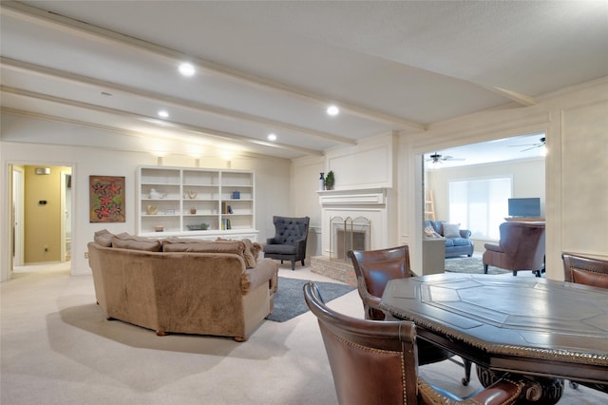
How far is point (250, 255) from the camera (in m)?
2.962
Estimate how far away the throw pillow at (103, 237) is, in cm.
345.8
